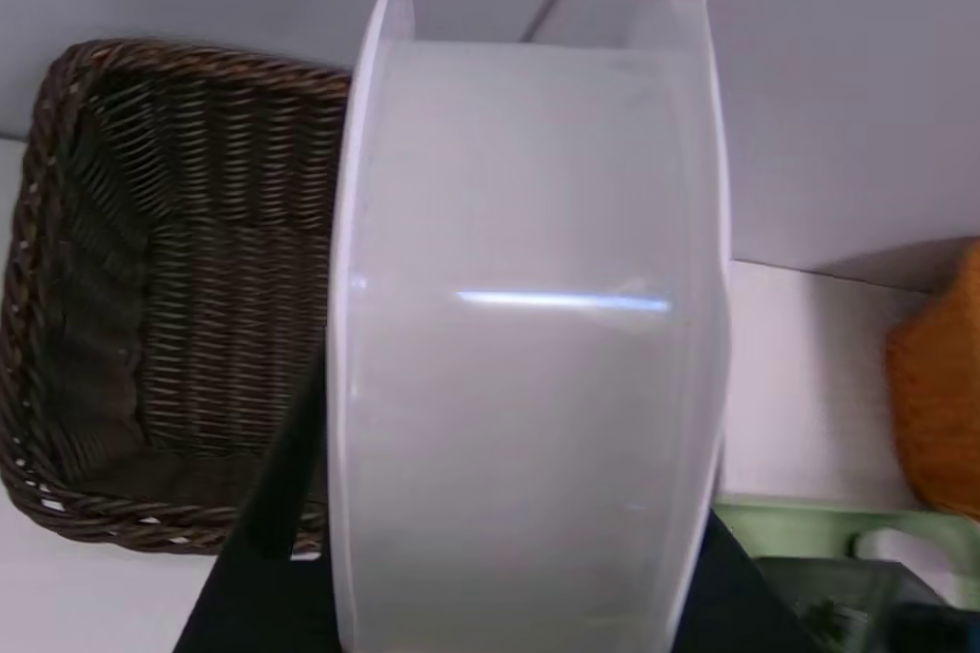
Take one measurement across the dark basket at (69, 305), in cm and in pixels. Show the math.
True size ≈ 20.1 cm
Opposite edges: (136, 550), (192, 44)
Apparent size = sqrt((192 - 136)^2 + (550 - 44)^2) = 509 px
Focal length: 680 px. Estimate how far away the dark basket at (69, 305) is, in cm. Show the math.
Depth = focal length * true size / apparent size = 680 * 20.1 / 509 = 26.9 cm
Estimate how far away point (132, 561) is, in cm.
32.7
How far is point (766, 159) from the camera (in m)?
0.36
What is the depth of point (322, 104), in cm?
29.8
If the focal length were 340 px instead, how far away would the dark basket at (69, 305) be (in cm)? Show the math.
Depth = focal length * true size / apparent size = 340 * 20.1 / 509 = 13.4 cm
